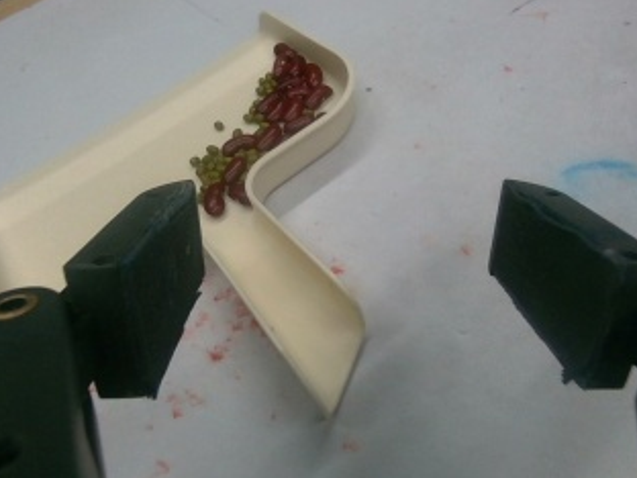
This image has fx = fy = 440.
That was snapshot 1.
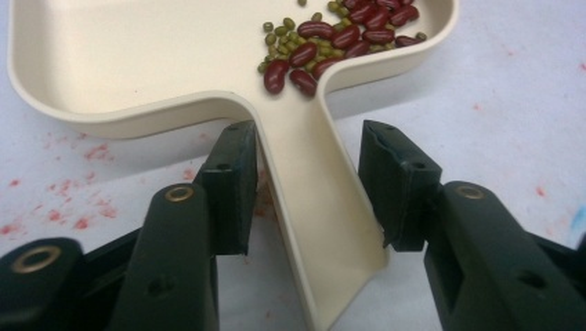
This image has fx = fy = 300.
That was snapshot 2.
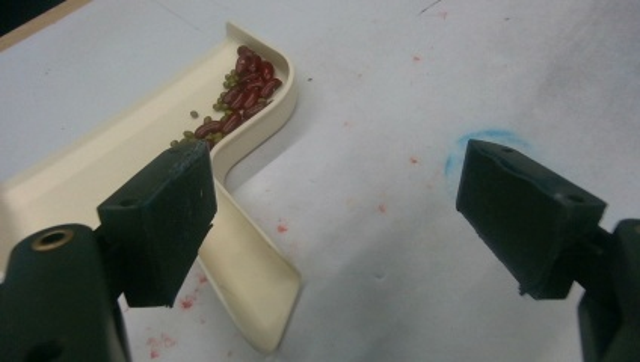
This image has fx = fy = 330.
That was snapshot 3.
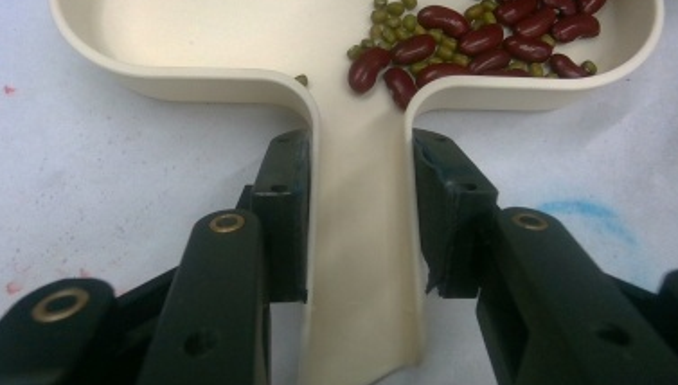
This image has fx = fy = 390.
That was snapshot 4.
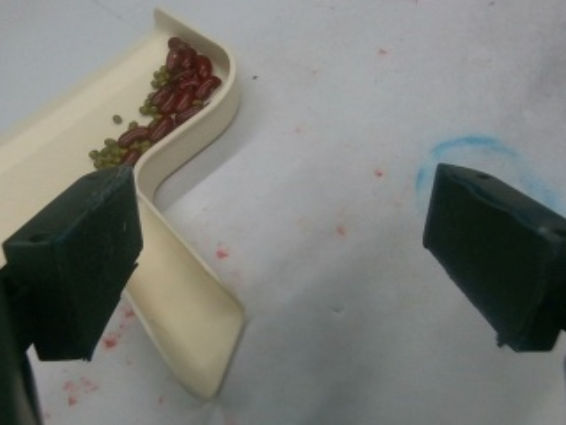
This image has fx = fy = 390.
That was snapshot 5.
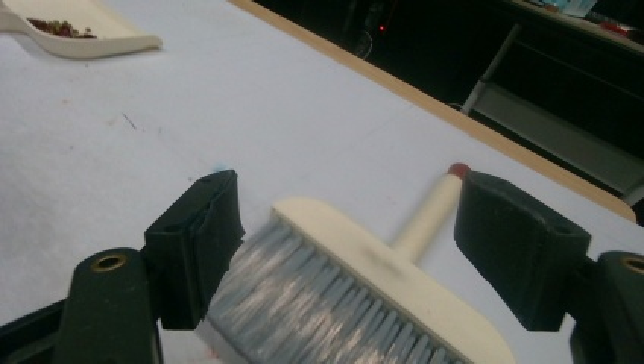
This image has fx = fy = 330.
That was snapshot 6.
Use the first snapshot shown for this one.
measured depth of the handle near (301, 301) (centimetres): 15.7
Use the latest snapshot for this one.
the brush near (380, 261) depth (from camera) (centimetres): 19.2
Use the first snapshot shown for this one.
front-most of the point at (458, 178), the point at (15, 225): point at (458, 178)
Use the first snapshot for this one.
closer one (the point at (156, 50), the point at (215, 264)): point at (215, 264)
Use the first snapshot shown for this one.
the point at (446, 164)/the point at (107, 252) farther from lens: point at (446, 164)
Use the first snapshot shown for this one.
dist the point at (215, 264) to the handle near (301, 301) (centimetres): 3.9
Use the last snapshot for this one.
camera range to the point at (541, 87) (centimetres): 139.8
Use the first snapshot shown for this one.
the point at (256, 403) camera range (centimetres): 14.0
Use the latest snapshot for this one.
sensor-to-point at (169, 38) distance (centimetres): 38.5
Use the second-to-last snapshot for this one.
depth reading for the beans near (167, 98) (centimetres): 19.0
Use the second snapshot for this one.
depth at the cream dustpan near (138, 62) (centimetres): 13.1
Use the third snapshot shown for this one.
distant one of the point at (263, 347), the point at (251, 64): point at (251, 64)
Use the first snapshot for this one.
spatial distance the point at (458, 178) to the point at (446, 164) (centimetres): 0.9
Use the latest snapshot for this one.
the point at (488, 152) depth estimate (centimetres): 37.2
